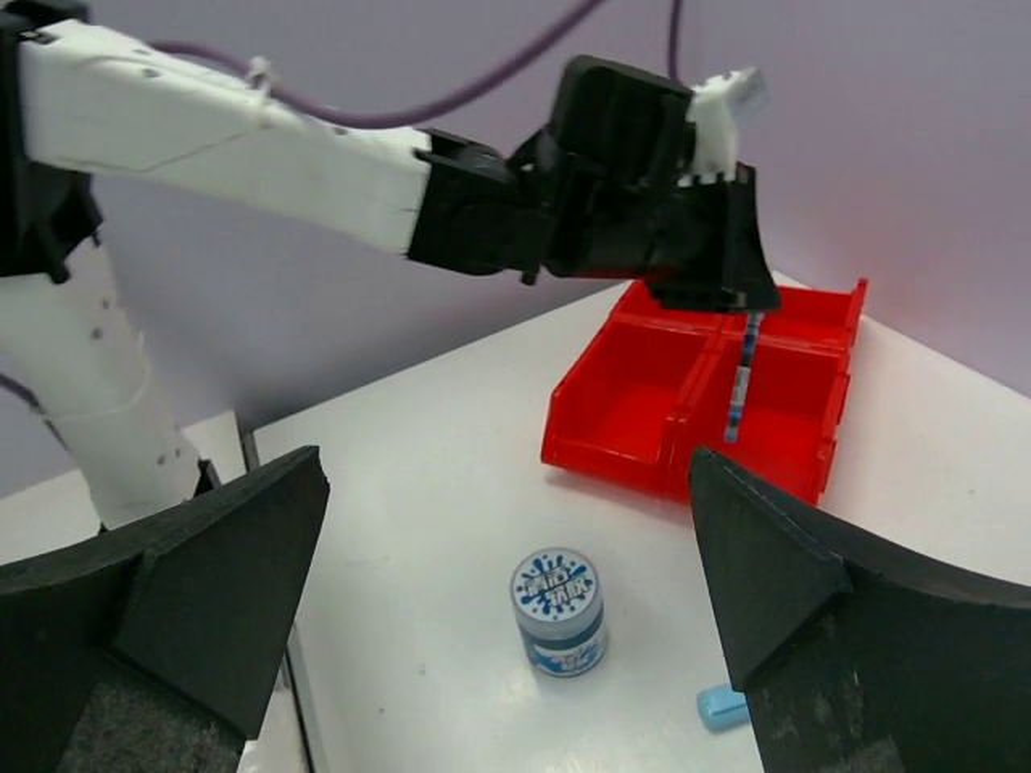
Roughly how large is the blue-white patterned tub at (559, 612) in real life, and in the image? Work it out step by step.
True span ≈ 9.0 cm
Edges: (547, 550), (573, 676)
Span in pixels = √((573 − 547)² + (676 − 550)²) = 129 px
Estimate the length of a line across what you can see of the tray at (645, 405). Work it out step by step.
True span ≈ 25.4 cm
Edges: (555, 388), (847, 392)
Span in pixels = √((847 − 555)² + (392 − 388)²) = 292 px
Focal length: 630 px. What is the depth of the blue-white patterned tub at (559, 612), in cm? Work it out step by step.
Depth = focal length × true span ÷ span in pixels = 630 × 9.0 ÷ 129 = 44.0 cm
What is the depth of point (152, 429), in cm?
40.5
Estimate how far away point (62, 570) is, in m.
0.075
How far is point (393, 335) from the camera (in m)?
0.819
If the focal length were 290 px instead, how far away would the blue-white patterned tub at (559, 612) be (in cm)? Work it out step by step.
Depth = focal length × true span ÷ span in pixels = 290 × 9.0 ÷ 129 = 20.2 cm
